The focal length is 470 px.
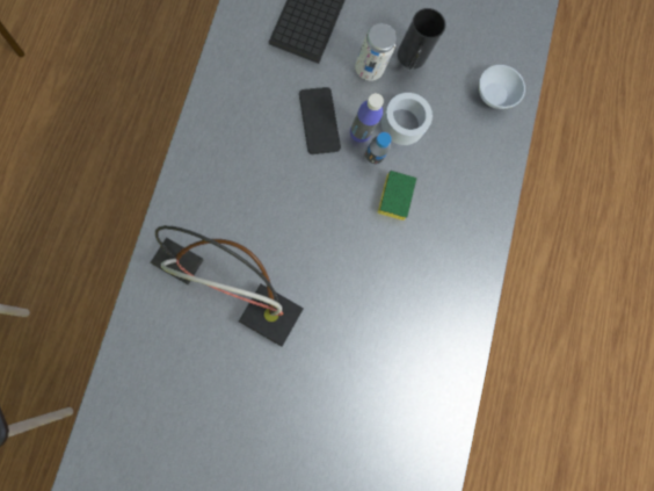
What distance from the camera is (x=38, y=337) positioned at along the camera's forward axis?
1530 millimetres

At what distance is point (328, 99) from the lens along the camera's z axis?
1123mm

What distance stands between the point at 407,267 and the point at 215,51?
67.5 centimetres

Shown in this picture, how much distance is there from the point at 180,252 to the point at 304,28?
2.021ft

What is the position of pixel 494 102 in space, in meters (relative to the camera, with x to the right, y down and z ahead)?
(0.393, -0.336, 1.192)

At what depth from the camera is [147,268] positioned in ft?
3.207

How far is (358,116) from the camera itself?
3.402ft

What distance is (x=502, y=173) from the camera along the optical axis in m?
1.158

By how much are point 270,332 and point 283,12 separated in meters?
0.759

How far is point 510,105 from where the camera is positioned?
1.177 m

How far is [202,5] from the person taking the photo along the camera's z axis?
191.3cm

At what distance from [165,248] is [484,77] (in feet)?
2.765

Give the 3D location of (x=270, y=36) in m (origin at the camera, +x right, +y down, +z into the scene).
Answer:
(-0.137, -0.490, 1.132)

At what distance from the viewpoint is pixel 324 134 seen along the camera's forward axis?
1102mm

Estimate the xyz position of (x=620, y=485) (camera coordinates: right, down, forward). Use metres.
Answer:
(1.040, 0.861, 1.740)

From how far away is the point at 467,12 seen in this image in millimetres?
1243

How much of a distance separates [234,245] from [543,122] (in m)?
1.630

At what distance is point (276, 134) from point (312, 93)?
13.0 centimetres
